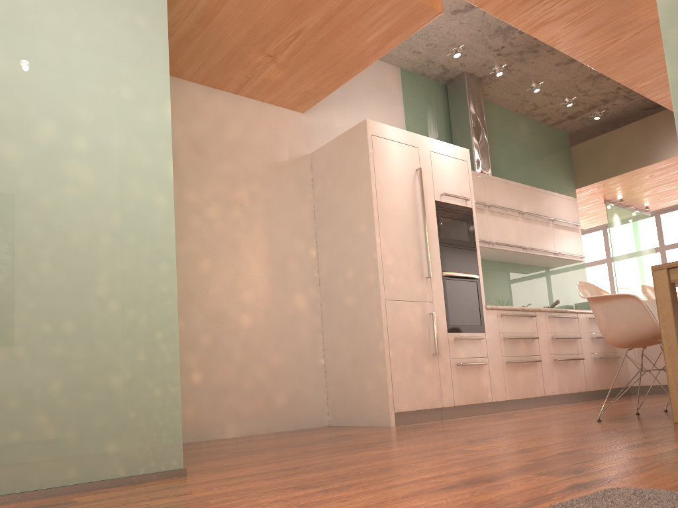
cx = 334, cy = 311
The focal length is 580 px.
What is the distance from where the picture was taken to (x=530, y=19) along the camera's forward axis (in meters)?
4.15

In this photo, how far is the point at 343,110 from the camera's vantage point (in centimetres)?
525

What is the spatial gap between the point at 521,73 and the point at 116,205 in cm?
515

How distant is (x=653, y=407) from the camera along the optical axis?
13.8ft

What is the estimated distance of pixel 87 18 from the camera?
2.29 m

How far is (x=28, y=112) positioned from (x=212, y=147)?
2.33 m

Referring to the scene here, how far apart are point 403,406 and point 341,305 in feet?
3.03

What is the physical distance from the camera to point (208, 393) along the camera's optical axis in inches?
160

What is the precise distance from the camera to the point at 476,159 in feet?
19.2

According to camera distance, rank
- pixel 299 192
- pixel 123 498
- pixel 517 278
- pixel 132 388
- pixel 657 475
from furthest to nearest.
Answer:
pixel 517 278
pixel 299 192
pixel 132 388
pixel 123 498
pixel 657 475

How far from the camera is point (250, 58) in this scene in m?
4.09

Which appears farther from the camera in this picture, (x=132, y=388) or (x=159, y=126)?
(x=159, y=126)

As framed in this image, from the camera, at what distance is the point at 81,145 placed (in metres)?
2.20

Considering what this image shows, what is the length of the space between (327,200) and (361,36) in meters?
1.27

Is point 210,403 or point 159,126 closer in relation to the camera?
point 159,126

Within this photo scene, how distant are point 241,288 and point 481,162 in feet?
9.76

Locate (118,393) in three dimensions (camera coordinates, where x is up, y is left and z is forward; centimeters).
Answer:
(-31, 80, 215)

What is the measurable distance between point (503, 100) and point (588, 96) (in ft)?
3.24

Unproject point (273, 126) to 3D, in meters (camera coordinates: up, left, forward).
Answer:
(1.49, 0.50, 4.74)

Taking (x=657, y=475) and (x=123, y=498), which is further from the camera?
(x=123, y=498)

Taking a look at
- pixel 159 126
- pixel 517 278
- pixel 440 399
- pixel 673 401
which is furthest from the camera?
pixel 517 278

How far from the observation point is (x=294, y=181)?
15.7 feet

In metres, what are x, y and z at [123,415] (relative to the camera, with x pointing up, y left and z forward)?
(-0.39, 0.78, 2.15)
